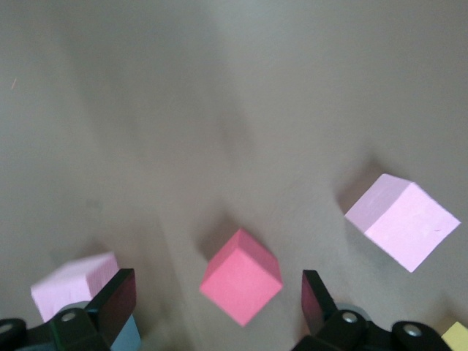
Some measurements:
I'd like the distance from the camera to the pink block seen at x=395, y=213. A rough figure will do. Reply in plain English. Its depth is about 10 inches.
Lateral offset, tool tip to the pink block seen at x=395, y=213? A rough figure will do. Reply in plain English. Just about 6 inches right.
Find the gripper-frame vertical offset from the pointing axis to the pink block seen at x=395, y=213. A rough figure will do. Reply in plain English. Go 1 inch up.
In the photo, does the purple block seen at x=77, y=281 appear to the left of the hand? yes
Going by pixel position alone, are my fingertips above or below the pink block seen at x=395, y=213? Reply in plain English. In the camera image, the fingertips are below the pink block seen at x=395, y=213.
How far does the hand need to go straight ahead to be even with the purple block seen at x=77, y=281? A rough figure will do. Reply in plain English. The purple block seen at x=77, y=281: 4 inches.
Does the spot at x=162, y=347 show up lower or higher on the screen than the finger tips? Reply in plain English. In the camera image, the spot at x=162, y=347 appears lower than the finger tips.
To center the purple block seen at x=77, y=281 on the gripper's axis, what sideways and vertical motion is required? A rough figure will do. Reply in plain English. You'd move 6 inches left and 2 inches down.
